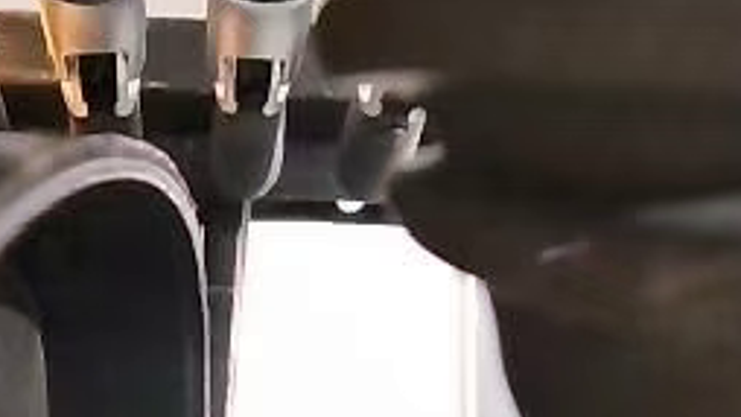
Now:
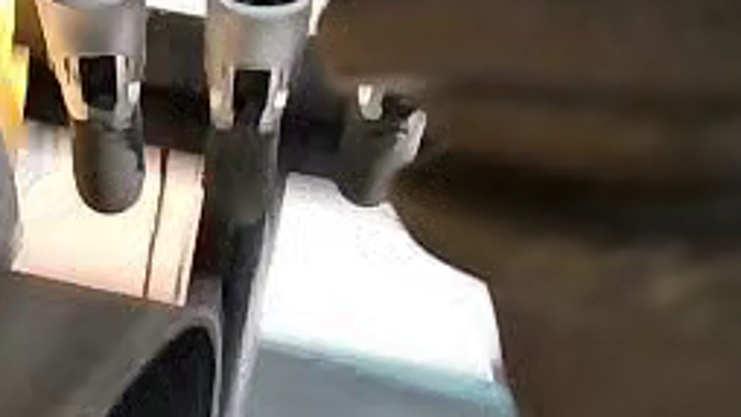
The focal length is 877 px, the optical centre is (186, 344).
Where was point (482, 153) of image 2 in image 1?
on the gripper
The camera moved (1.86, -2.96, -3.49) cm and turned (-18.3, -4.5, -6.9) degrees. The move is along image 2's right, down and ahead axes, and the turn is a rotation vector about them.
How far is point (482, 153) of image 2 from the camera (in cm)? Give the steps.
Same point in image 1: it moves with the camera, so can't triangulate
Estimated depth ≈ 6.1 cm
